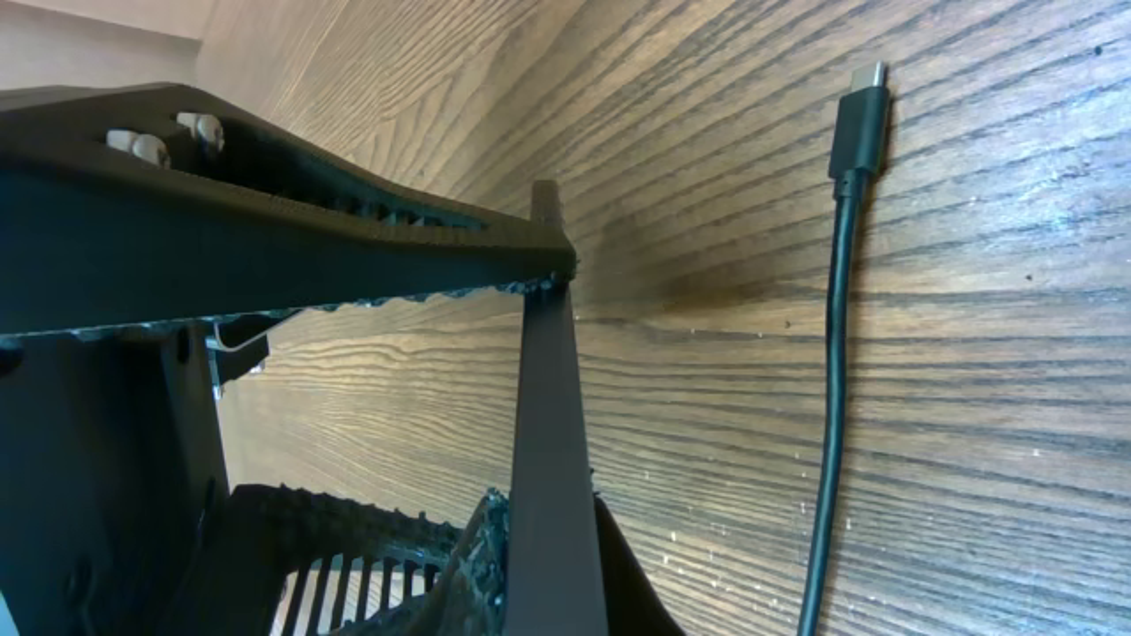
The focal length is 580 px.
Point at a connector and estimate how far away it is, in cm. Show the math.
Pixel: (861, 112)
Edges: (838, 117), (885, 125)
Size in pixels = √((885 - 838)² + (125 - 117)²) = 48 px
Physical size ≈ 1.1 cm
Distance = focal length · physical size / size in pixels = 580 · 1.1 / 48 = 13.3 cm
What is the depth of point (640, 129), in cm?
19.5
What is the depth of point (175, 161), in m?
0.081
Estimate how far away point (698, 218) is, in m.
0.181
